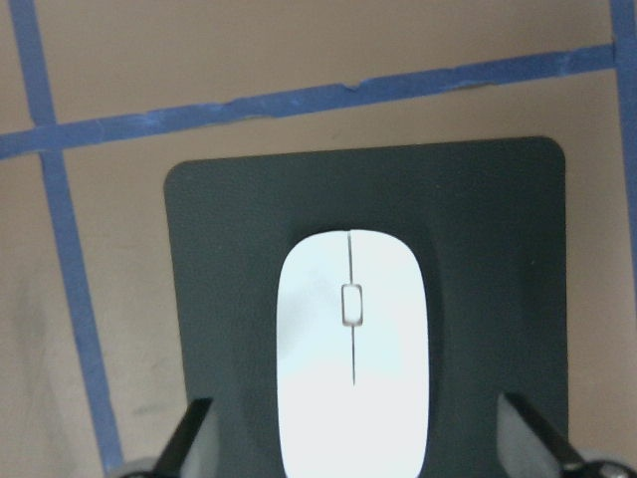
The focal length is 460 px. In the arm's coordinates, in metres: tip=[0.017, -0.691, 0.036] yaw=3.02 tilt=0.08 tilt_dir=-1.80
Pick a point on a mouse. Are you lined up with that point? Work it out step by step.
Mouse: pixel (352, 343)
Where the gripper would land: (350, 384)
Offset right in the image ~ 0.001 m
Offset up in the image ~ 0.016 m
Image right, in the arm's axes = (cos(yaw), sin(yaw)) = (cos(3.02), sin(3.02)) = (-0.993, 0.121)
Image up, in the arm's axes = (-sin(yaw), cos(yaw)) = (-0.121, -0.993)
Move = offset right * image right + offset up * image up = 0.001 * (-0.993, 0.121) + 0.016 * (-0.121, -0.993) = (-0.003, -0.016) m
Goal = tip + move = (0.017, -0.691) + (-0.003, -0.016) = (0.014, -0.707) m
Distance to move = sqrt((-0.003)**2 + (-0.016)**2) = 0.016 m
Lined up (within 0.02 m)? 0.016 < 0.02, so yes
